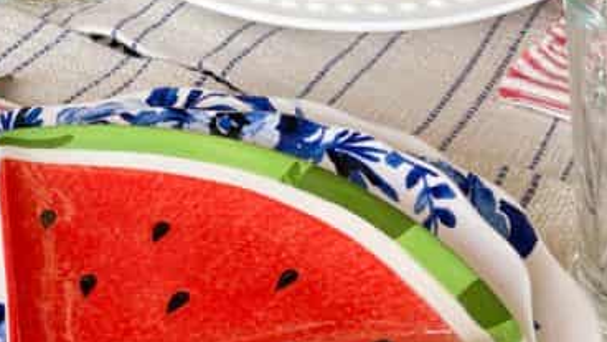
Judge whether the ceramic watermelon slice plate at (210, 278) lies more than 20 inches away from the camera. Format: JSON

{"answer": true}

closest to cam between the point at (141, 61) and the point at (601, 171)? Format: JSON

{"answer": "point at (601, 171)"}

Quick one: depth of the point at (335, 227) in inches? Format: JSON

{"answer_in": 28}

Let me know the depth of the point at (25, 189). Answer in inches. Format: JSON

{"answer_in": 29}

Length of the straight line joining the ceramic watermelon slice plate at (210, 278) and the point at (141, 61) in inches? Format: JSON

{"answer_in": 9}

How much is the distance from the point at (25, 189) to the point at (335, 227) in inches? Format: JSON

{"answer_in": 5}

